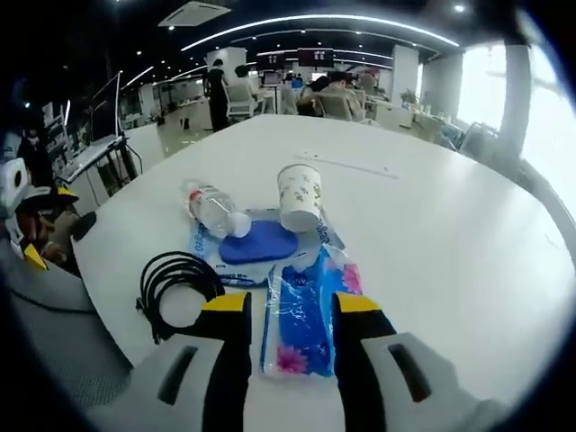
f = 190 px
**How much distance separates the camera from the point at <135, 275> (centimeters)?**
about 20.9 cm

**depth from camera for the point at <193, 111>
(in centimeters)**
about 383.2 cm

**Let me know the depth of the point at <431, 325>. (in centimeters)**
about 15.4 cm

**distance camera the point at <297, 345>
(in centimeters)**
about 14.8 cm

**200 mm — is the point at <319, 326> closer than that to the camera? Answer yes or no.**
yes

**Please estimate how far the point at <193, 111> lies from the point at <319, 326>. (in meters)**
about 5.157 m

